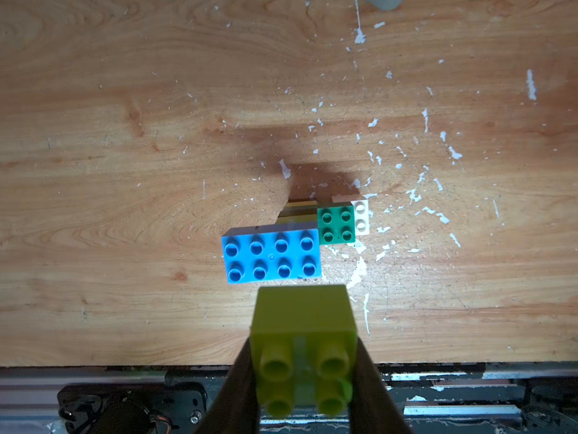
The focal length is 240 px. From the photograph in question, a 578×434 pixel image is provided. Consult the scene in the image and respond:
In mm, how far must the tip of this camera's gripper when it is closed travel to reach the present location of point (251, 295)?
211

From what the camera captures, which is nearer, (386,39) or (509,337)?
(386,39)

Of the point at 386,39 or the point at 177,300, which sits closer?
the point at 386,39

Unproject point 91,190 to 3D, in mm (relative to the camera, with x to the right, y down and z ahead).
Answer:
(-223, -28, 287)

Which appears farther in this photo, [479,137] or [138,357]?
[138,357]

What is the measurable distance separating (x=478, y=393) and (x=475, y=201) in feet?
0.771

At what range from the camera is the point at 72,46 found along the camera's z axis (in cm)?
25.5

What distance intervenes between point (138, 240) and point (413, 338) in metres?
0.345

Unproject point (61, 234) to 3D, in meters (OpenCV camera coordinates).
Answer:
(-0.269, 0.019, 0.303)

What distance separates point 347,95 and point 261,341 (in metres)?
0.235

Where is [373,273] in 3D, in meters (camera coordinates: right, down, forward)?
(0.098, 0.061, 0.278)

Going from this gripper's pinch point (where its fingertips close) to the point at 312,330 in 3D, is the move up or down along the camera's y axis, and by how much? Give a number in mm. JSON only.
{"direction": "up", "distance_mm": 18}

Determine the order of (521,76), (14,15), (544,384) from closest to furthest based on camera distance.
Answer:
1. (521,76)
2. (14,15)
3. (544,384)

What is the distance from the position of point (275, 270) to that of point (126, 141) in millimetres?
229

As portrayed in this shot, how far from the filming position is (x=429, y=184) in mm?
251

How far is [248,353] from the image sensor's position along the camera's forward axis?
7.5 cm

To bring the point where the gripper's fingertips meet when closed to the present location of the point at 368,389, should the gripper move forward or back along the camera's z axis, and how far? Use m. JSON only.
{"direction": "back", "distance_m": 0.034}

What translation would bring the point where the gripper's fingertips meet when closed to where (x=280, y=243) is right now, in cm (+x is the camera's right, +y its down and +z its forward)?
(-1.0, -3.2, 5.9)

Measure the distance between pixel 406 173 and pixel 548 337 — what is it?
10.06 inches

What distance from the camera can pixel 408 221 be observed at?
26.1 cm

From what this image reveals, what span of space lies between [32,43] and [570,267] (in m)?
0.617

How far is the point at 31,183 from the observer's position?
292mm

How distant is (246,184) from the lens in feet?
0.883

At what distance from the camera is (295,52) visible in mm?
236

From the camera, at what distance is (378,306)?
0.936 ft

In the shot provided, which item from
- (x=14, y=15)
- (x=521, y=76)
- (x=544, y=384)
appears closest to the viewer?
(x=521, y=76)

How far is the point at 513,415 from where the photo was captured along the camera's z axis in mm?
302
